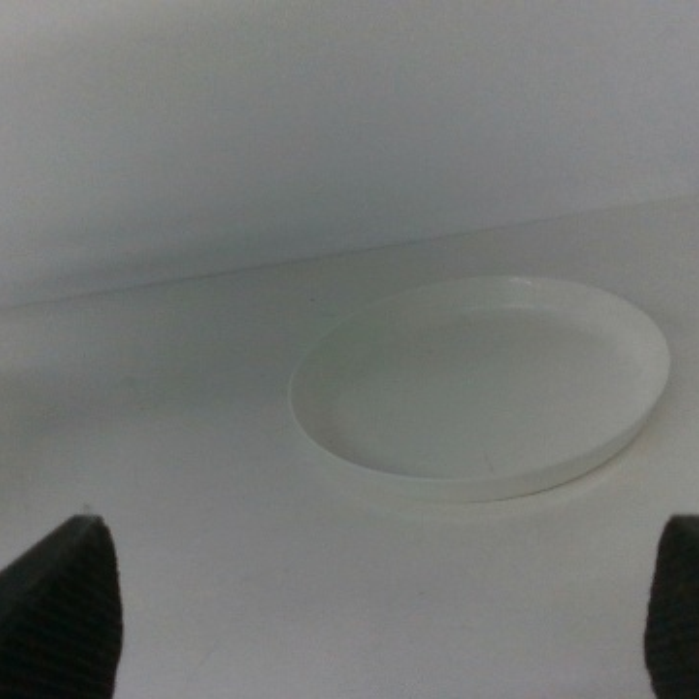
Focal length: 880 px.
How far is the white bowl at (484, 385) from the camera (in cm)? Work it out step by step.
Actual size: about 18.1 cm
Opposite edges: (298, 422), (671, 356)
Apparent size = sqrt((671 - 298)^2 + (422 - 356)^2) = 379 px
Distance from the camera = focal length * actual size / apparent size = 880 * 18.1 / 379 = 42.0 cm
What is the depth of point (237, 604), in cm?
35.4
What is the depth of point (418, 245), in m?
0.63
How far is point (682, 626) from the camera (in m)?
0.11
